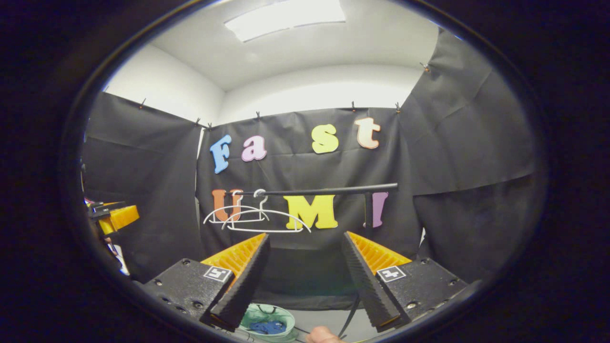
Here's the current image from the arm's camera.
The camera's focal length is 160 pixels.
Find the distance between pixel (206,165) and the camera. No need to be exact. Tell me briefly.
The distance between the lens and pixel (206,165) is 1.1m.
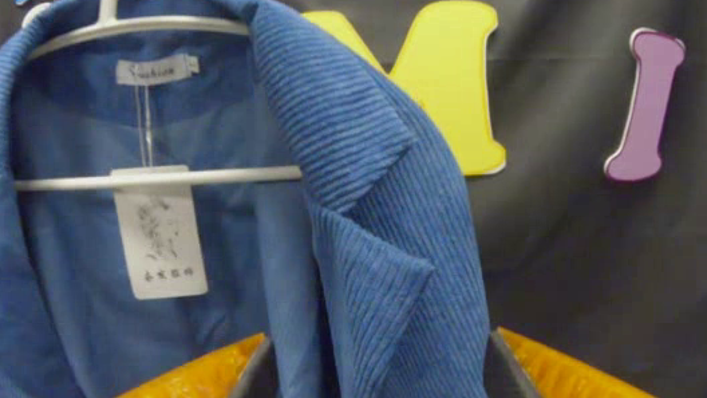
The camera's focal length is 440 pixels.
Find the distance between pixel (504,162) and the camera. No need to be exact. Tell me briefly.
The distance between the lens and pixel (504,162) is 0.3m.
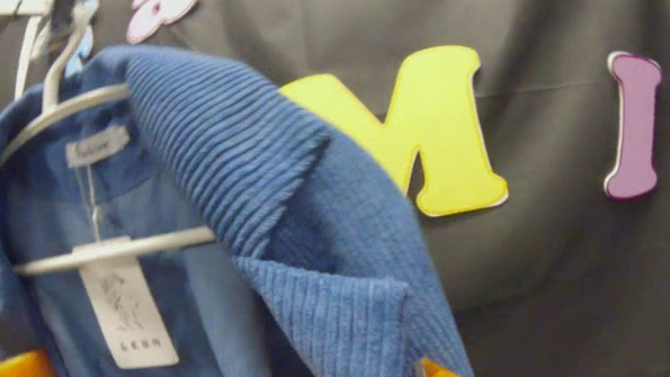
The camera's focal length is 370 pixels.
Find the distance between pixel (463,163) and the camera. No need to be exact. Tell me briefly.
The distance between the lens and pixel (463,163) is 0.2m.
